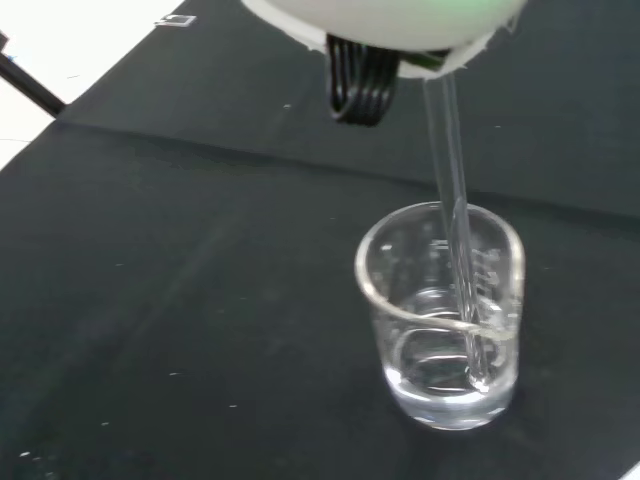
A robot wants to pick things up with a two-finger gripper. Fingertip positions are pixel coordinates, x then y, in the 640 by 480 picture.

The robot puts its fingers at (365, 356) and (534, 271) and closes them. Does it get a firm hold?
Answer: Yes

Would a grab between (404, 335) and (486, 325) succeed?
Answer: No

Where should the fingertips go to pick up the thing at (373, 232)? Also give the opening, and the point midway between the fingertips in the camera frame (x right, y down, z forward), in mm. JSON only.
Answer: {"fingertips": [[353, 335], [542, 325]], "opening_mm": 89, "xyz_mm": [59, 43, 295]}

